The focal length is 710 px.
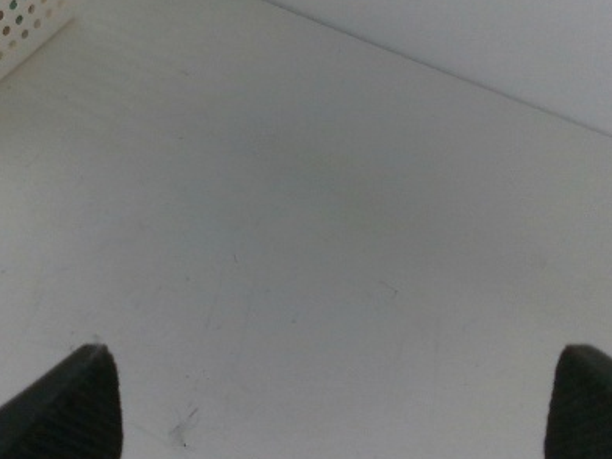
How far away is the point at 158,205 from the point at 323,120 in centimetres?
15.0

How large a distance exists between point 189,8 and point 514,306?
0.394 metres

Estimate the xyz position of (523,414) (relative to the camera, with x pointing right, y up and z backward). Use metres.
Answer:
(0.132, -0.112, -0.437)

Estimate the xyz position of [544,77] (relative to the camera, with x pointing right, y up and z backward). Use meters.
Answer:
(0.189, 0.121, -0.563)

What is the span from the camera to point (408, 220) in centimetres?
51.5

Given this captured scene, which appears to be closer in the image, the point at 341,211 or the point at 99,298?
the point at 99,298

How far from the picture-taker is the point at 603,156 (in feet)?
1.791

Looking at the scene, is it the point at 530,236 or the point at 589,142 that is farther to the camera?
the point at 589,142

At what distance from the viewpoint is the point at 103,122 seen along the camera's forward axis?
1.871 ft

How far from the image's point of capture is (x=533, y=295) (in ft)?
1.579

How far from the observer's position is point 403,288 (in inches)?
19.08

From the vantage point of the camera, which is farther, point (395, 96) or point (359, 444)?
point (395, 96)

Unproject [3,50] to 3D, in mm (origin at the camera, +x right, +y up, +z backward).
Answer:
(-253, 150, -588)

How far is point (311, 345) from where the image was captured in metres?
0.462

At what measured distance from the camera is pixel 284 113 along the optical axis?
575mm

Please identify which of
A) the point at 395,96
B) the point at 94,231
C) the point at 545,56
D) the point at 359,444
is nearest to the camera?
the point at 359,444

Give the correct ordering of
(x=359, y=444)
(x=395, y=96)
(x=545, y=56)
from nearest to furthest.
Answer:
(x=359, y=444)
(x=545, y=56)
(x=395, y=96)

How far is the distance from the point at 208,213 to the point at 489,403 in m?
0.234

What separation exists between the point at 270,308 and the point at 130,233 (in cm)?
12.0

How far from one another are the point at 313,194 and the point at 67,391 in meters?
0.436

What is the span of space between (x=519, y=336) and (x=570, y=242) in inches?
3.40

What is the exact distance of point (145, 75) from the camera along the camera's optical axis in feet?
1.970

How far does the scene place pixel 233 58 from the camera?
612 mm
